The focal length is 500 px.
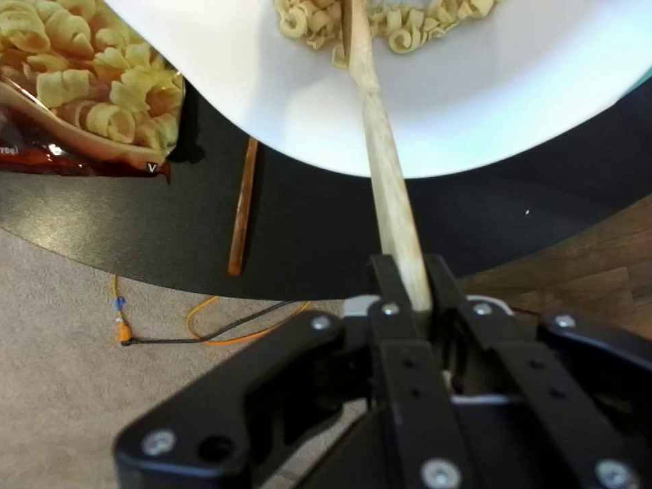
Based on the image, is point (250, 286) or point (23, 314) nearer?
point (250, 286)

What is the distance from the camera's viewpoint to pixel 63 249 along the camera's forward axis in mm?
509

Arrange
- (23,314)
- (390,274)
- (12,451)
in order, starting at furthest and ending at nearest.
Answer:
(12,451) → (23,314) → (390,274)

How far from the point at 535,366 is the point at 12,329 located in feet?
5.831

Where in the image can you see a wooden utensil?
(388, 183)

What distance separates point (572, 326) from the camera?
11.8 centimetres

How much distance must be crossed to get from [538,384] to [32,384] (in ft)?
6.203

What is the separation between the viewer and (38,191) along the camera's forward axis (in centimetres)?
48.4

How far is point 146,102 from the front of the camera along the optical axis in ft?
1.367

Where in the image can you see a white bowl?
[291,122]

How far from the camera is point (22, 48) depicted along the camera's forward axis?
36.6 centimetres

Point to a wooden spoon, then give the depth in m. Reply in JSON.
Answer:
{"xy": [244, 211], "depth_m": 0.474}

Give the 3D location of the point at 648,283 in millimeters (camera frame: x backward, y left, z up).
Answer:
(-1350, -868, -105)

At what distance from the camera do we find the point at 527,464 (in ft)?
0.272

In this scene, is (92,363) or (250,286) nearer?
(250,286)

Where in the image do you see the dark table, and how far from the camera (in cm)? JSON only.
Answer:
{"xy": [318, 245], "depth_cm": 49.0}

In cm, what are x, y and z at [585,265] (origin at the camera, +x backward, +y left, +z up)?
(-133.9, -69.3, -5.7)

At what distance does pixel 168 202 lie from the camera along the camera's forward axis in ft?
1.571

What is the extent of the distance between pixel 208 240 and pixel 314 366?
0.399 meters

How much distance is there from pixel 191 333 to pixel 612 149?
4.280 feet

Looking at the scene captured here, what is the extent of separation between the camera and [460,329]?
12.8 centimetres

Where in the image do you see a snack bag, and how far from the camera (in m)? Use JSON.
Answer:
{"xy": [80, 102], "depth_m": 0.403}
